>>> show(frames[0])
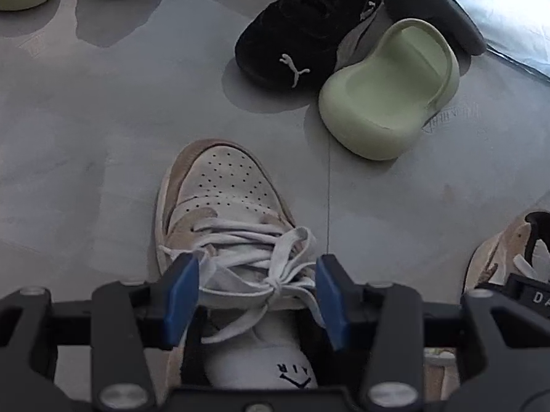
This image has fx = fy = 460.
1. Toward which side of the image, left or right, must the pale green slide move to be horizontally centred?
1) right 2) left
2
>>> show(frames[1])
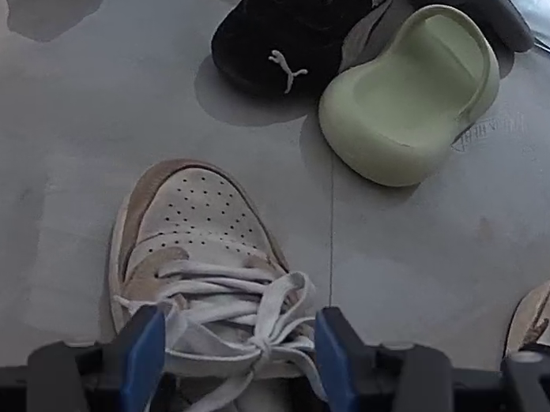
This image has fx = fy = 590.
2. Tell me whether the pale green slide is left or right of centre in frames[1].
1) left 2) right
2
